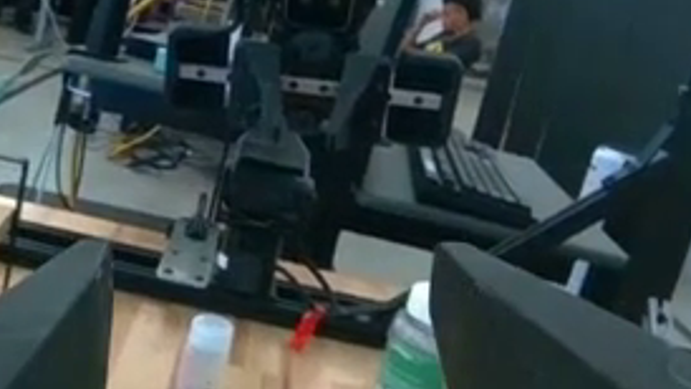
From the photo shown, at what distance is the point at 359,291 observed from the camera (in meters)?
0.86

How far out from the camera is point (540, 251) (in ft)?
2.85

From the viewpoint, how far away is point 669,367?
0.08 metres

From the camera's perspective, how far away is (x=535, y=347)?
8.5cm

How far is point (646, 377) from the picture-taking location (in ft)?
0.25

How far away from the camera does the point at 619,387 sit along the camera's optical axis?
2.87 inches

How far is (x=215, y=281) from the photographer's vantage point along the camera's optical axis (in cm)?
77.2

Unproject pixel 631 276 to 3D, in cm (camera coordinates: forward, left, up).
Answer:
(79.9, -25.2, -7.2)

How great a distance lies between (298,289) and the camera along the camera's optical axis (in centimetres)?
80.5

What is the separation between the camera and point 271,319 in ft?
2.51
